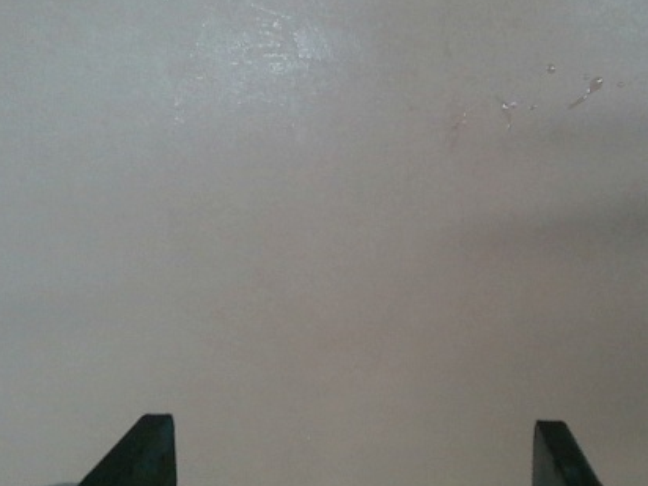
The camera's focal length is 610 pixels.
the spot at pixel (312,351) distance from viewpoint (millimeters):
635
the spot at pixel (14,274) camera range (millimeters):
651
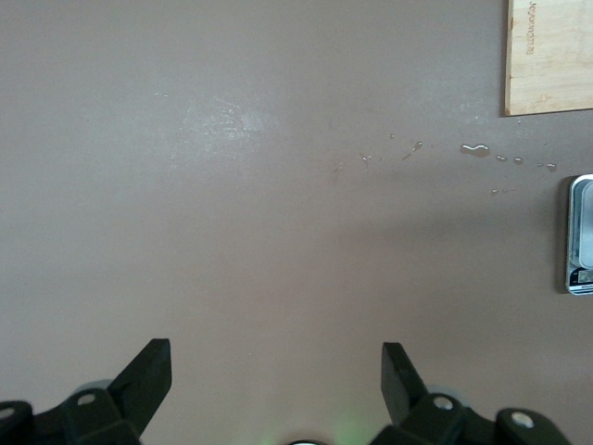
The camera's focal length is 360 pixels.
the spot at pixel (310,104) distance from viewpoint (millimeters):
556
the spot at pixel (13,144) camera range (millimeters):
570
